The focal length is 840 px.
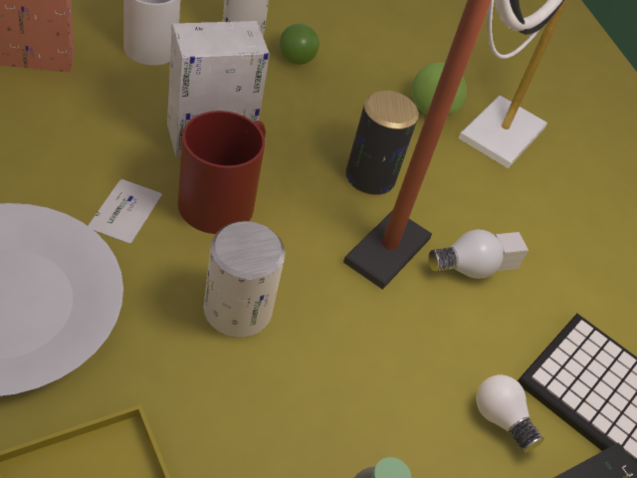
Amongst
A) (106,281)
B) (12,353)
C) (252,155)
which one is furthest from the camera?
(252,155)

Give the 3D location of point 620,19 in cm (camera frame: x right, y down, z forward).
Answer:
(78.3, -56.9, 217.9)

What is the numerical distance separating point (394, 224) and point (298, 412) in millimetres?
246

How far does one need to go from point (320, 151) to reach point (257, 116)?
111 millimetres

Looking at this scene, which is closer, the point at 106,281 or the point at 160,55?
the point at 106,281

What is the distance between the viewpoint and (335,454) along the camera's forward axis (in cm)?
82.5

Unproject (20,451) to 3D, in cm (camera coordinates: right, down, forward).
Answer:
(-27.0, 19.2, 76.2)

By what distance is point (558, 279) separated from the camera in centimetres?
102.7

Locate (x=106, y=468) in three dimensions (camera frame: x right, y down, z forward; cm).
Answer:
(-19.5, 21.1, 77.3)

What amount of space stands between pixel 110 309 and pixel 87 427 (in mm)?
132

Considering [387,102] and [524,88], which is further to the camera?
[524,88]

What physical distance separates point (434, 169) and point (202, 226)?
0.331m

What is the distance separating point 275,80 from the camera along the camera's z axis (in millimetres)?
1180

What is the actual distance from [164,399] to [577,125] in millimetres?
740

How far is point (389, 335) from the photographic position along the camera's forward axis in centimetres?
92.9

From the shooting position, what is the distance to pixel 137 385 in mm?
836

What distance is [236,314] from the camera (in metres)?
0.856

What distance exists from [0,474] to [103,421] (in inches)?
3.89

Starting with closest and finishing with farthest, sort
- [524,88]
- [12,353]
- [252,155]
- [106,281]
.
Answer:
1. [12,353]
2. [106,281]
3. [252,155]
4. [524,88]

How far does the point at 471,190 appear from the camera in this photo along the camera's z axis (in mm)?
1103

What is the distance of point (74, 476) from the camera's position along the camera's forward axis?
0.763 m

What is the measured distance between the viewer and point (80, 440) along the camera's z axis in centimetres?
78.6

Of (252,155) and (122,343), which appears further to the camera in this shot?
(252,155)
